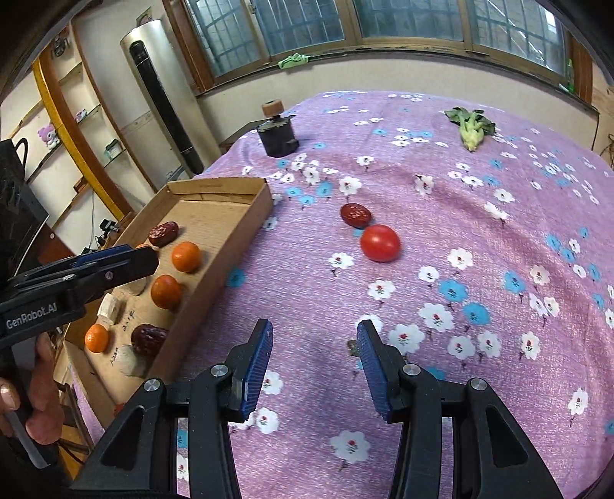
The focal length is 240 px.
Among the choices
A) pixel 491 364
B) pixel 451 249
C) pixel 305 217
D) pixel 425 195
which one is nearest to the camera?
pixel 491 364

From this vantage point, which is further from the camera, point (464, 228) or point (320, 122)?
point (320, 122)

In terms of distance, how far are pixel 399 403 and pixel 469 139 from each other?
1.192 ft

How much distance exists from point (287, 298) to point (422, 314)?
10.6cm

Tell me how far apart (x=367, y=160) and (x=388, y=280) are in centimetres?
16.0

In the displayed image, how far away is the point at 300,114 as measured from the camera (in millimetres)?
475

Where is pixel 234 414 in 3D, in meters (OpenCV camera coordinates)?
(-0.025, 0.047, 0.060)

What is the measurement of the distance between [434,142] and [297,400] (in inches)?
14.59

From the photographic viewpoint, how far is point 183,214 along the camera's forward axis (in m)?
0.30

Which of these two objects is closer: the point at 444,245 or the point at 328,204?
the point at 444,245

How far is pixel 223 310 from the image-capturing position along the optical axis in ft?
0.65

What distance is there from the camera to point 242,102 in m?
1.41

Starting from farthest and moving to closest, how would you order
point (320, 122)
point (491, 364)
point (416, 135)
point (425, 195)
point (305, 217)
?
point (320, 122) > point (416, 135) > point (305, 217) > point (425, 195) > point (491, 364)

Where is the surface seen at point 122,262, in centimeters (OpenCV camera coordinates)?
(-11.0, -0.1, 10.4)

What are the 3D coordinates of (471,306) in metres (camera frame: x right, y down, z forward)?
(0.118, 0.031, 0.145)

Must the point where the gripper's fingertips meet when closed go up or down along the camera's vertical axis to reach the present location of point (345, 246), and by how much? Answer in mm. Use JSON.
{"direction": "up", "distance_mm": 53}

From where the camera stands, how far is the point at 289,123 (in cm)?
32.3

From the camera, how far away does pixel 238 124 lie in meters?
1.60

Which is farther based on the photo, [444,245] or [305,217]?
[305,217]

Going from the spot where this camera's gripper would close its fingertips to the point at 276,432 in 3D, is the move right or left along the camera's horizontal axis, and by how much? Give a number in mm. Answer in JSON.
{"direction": "left", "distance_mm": 25}

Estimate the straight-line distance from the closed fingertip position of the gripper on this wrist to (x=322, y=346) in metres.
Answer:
0.04

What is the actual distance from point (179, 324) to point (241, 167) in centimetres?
26.3

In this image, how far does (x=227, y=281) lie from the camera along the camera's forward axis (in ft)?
0.71

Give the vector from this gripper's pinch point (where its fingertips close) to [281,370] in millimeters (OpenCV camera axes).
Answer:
(-23, 39, 25)

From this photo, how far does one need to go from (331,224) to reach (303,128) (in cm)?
30.2

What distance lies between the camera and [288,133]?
331mm

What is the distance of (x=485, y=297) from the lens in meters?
0.14
